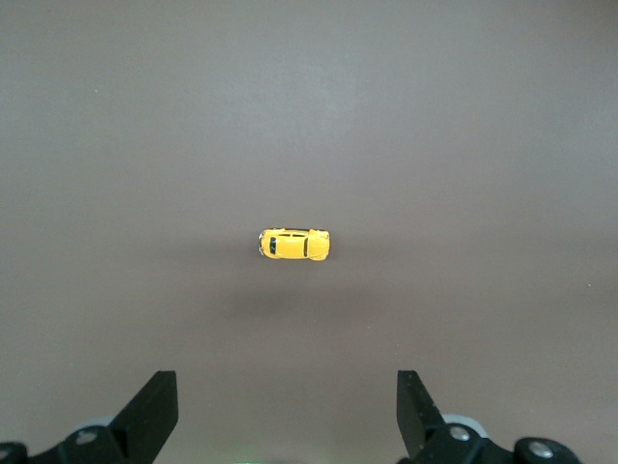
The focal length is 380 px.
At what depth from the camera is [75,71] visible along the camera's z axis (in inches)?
21.09

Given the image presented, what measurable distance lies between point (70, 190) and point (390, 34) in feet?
1.750

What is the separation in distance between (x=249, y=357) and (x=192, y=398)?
0.127 m

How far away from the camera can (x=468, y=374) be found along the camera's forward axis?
2.133 feet

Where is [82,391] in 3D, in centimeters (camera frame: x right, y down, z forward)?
(-39.2, 26.4, 63.4)

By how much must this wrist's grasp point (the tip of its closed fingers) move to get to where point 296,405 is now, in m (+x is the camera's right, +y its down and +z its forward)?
(-0.016, 0.233, 0.488)

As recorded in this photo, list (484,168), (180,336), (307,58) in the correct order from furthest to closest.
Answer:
(180,336)
(484,168)
(307,58)

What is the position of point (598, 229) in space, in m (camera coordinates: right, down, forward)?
(0.469, -0.011, 0.607)

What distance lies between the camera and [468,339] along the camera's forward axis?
0.638m

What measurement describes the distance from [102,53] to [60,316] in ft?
1.363

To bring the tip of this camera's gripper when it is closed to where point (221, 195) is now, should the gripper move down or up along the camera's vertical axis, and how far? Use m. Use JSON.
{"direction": "up", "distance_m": 0.125}

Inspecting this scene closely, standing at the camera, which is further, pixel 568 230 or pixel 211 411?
pixel 211 411

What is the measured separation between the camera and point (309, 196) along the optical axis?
22.95 inches

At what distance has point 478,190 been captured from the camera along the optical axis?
58.9 cm

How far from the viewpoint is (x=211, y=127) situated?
0.558 metres

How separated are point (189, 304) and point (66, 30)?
0.436 m

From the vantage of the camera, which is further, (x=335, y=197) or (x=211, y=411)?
(x=211, y=411)

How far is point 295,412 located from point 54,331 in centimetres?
42.7

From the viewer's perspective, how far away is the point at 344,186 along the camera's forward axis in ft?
1.907

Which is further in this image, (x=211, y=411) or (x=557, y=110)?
(x=211, y=411)

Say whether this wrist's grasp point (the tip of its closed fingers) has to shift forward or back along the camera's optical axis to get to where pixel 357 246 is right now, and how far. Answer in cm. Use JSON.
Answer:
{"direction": "forward", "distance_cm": 43.7}

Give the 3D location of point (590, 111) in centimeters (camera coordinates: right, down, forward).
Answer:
(42.8, -19.1, 57.0)

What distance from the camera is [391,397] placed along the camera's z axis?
2.147ft

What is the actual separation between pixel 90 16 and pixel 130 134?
0.166 m

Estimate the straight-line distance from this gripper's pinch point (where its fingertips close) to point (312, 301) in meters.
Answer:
0.454

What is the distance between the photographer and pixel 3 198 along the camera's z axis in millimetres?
567

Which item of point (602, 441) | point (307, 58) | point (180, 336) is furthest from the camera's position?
point (602, 441)
